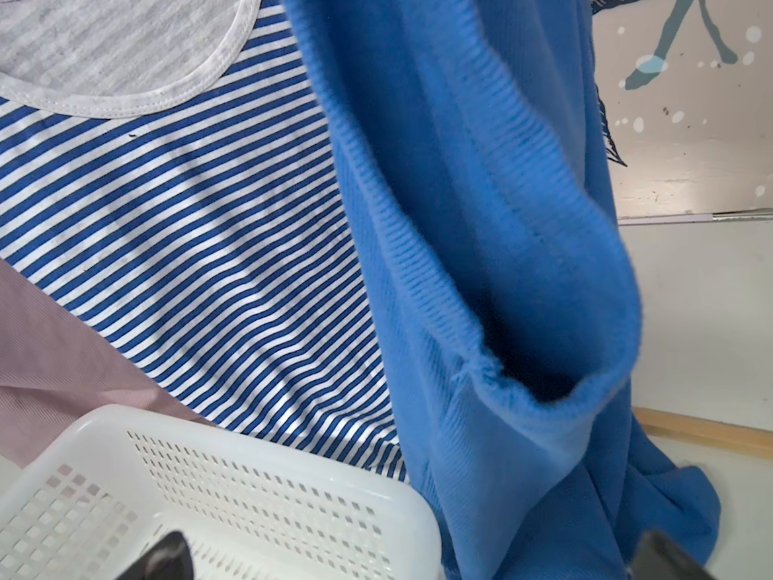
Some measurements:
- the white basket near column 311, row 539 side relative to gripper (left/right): left
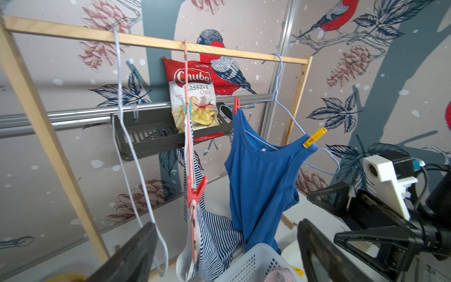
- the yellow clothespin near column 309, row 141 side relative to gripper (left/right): right
